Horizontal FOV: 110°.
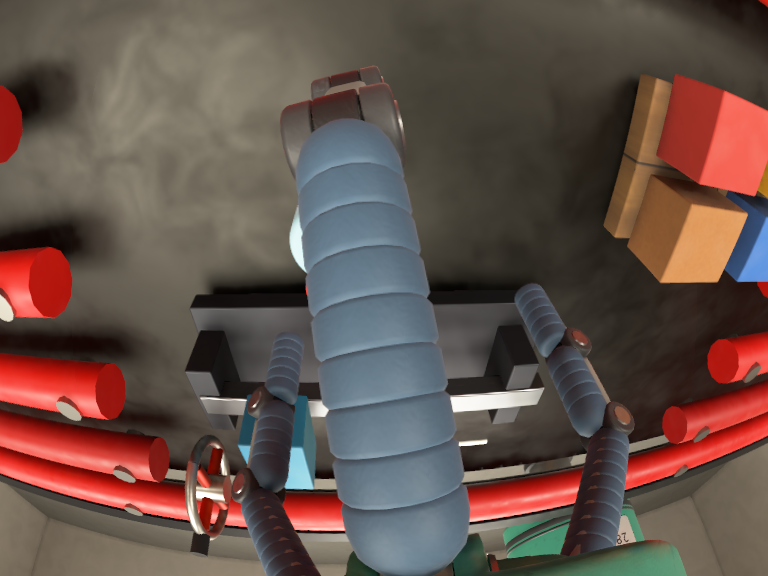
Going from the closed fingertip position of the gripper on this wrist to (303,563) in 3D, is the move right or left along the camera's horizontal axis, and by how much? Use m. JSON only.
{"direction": "left", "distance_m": 0.029}

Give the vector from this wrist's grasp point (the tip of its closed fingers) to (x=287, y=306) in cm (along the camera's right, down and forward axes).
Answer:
(-8.9, 2.9, 16.8)

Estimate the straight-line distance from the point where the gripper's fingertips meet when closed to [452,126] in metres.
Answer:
0.168

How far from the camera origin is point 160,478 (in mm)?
455

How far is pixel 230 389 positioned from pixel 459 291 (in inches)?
9.04

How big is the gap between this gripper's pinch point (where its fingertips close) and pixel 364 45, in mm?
178

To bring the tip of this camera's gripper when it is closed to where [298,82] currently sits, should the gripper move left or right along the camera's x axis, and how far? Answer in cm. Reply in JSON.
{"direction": "left", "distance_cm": 6.7}

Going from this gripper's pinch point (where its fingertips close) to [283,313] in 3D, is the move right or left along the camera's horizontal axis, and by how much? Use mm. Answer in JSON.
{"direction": "left", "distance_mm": 94}

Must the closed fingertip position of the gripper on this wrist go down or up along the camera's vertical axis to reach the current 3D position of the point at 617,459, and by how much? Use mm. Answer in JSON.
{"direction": "down", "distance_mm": 69}

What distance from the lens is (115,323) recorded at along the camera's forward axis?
388 millimetres

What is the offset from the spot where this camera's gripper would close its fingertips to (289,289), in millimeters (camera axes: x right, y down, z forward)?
(-95, 14, 199)

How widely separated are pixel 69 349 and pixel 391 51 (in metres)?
0.517

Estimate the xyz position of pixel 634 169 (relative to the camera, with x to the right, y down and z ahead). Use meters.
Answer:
(0.213, -0.101, 0.283)

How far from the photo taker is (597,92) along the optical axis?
27.2 centimetres

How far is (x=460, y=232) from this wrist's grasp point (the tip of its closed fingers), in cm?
18.8

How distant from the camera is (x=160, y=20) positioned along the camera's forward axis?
0.714 ft

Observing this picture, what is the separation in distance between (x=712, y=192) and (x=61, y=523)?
258.19 inches

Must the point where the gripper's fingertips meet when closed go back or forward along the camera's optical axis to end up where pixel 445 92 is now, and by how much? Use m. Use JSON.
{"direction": "forward", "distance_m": 0.098}

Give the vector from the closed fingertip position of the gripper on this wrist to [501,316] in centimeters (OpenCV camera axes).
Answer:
(10.6, 4.0, 18.8)

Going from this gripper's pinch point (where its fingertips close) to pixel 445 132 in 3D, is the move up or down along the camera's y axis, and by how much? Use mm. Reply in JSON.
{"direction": "up", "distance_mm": 109}
